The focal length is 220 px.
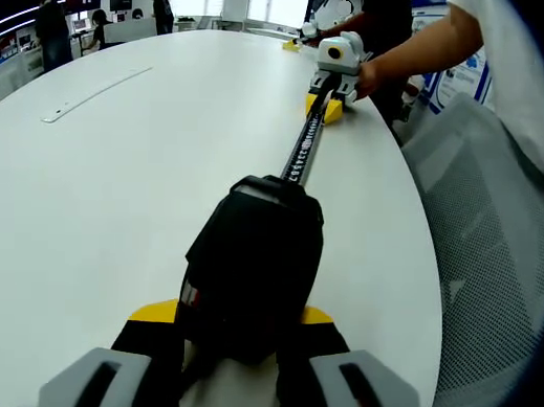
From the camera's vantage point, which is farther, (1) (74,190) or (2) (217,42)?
(2) (217,42)

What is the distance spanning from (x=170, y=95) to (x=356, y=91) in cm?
33.9

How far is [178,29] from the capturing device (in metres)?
3.896

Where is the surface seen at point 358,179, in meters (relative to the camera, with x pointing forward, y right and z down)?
(0.254, 0.107, -0.029)

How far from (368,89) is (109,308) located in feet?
1.675

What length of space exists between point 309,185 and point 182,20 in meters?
6.229

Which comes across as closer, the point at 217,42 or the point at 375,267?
the point at 375,267

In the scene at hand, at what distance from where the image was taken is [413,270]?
181 millimetres

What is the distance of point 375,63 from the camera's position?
361mm

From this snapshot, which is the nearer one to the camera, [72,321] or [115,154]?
[72,321]

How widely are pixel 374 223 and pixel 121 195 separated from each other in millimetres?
242

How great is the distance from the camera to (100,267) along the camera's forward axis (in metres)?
0.114

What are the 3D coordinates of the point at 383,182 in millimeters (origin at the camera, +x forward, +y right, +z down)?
(267, 149, -27)

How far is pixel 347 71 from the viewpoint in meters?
0.336

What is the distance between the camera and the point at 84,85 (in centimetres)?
31.1

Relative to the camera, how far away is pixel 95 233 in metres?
0.128

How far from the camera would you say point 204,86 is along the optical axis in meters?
0.357
